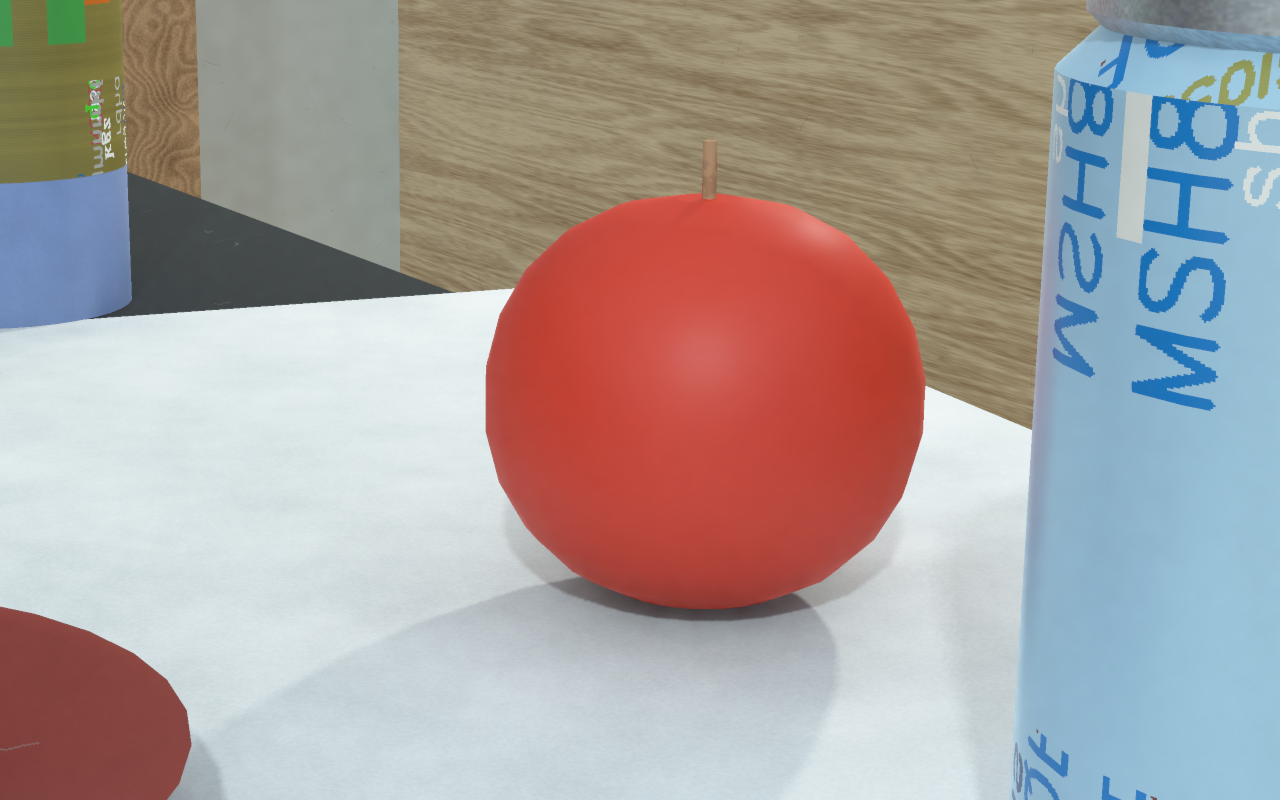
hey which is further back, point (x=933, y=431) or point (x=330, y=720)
point (x=933, y=431)
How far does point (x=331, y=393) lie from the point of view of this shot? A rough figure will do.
approx. 56 cm
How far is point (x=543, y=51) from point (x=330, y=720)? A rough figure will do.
approx. 97 cm
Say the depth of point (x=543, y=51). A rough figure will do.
approx. 129 cm
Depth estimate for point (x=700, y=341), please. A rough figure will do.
approx. 37 cm
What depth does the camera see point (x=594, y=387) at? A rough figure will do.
approx. 38 cm
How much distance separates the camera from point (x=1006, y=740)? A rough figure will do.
approx. 35 cm
